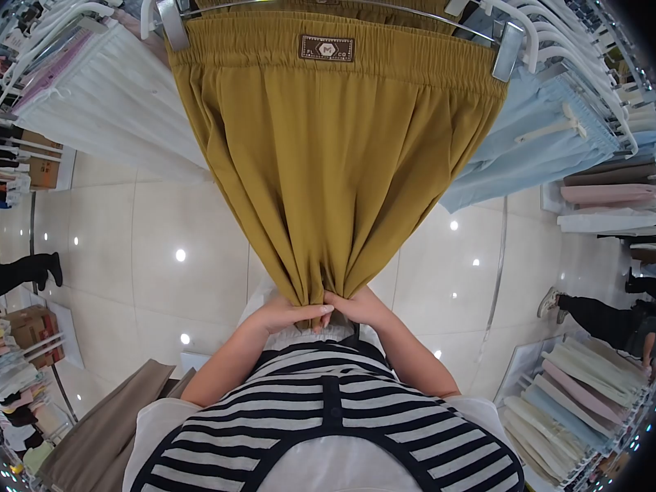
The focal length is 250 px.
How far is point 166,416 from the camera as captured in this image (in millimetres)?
202

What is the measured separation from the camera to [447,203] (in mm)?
1011

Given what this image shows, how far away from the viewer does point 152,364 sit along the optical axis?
85.9 cm

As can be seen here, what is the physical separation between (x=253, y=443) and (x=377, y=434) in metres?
0.11

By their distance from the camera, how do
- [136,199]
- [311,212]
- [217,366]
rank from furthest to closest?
[136,199]
[217,366]
[311,212]

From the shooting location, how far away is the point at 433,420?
7.78 inches

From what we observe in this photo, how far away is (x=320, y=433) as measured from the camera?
186 millimetres

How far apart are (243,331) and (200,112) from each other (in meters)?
0.30

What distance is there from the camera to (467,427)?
18.0cm

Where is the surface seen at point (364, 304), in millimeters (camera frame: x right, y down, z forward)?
(54, 85, 360)

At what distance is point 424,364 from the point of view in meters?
0.34

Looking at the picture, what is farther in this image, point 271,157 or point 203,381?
point 203,381

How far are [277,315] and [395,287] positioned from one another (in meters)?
1.07

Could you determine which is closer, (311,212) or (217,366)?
(311,212)

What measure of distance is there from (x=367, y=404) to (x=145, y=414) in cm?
28.4

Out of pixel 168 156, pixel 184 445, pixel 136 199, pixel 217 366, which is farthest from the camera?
pixel 136 199

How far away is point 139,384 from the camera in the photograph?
0.70 metres

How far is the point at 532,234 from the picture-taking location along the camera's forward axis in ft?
4.23

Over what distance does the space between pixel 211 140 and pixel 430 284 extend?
4.330 ft

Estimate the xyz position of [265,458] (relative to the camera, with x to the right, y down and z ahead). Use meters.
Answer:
(-0.046, 0.175, 0.147)

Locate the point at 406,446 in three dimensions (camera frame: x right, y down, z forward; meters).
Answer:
(0.077, 0.182, 0.168)

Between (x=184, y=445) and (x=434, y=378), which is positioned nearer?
(x=184, y=445)

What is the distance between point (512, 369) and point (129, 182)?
2.88 m
